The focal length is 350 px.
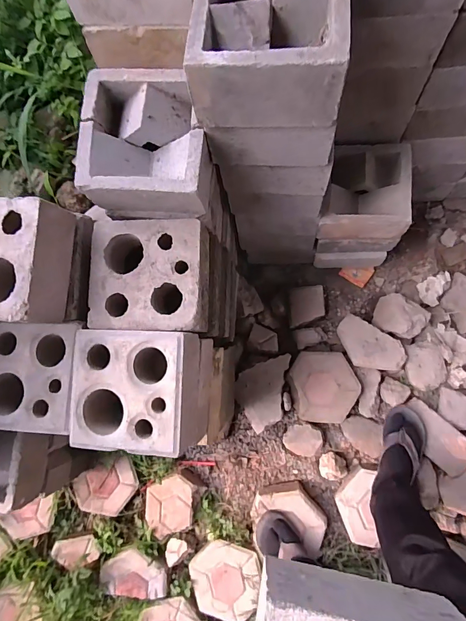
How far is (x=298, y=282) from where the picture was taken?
42.99 inches

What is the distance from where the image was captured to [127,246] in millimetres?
682

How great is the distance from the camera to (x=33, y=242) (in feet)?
1.786

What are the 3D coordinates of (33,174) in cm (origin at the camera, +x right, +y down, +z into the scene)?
(-67.8, -46.1, 118.2)

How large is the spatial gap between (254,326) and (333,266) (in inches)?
12.20

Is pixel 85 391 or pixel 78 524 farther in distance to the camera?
pixel 78 524

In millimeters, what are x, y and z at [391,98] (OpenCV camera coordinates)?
(321, -431, 707)

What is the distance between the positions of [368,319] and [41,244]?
2.920 feet

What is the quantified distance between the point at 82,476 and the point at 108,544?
0.686 ft

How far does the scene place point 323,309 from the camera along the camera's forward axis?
1.023 meters

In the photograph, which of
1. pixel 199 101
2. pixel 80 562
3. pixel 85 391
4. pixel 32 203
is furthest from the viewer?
pixel 80 562

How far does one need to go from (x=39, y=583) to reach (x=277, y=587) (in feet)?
3.353

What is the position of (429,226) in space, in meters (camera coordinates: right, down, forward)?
(0.607, -0.259, 1.076)

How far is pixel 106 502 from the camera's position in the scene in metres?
1.043

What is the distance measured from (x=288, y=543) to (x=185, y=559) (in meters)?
0.323

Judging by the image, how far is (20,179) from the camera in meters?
1.159

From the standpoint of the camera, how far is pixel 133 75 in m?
0.561

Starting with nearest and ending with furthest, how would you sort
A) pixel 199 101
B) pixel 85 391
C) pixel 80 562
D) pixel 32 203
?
pixel 199 101, pixel 32 203, pixel 85 391, pixel 80 562

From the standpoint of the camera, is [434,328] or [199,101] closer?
[199,101]

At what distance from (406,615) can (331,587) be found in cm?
6.9

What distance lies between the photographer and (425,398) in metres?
1.015

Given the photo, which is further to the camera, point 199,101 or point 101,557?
point 101,557

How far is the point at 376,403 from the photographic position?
39.41 inches
